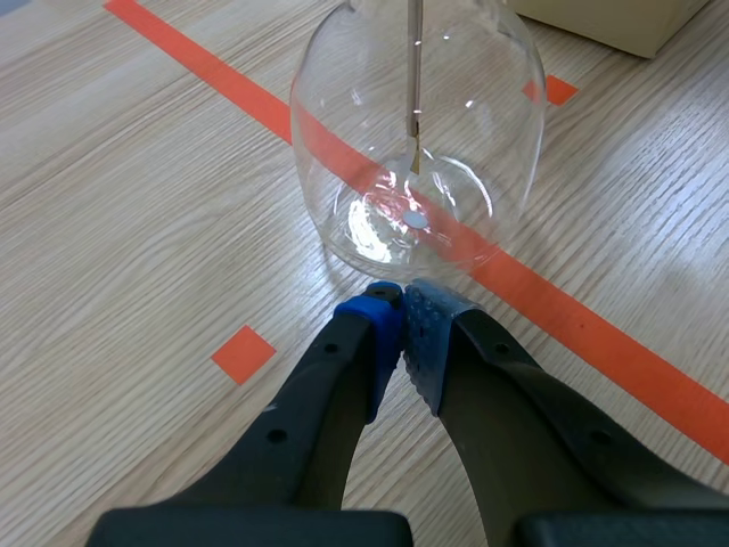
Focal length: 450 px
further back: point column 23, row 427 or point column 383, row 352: Point column 23, row 427
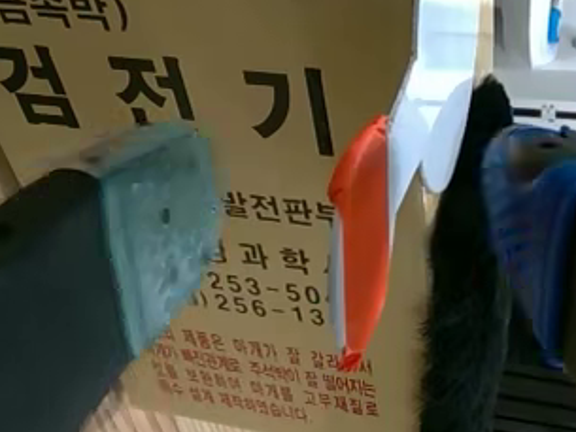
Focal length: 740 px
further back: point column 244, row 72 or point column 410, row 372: Point column 410, row 372
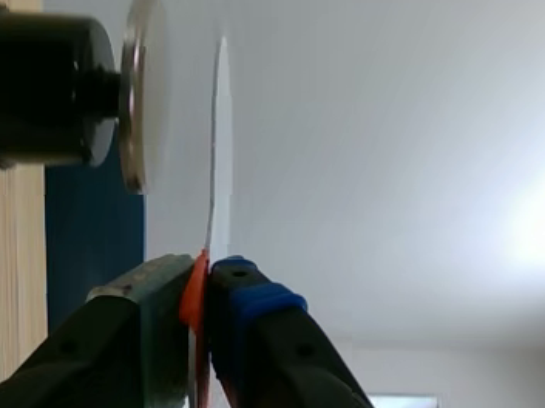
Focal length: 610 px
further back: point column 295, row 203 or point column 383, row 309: Point column 383, row 309
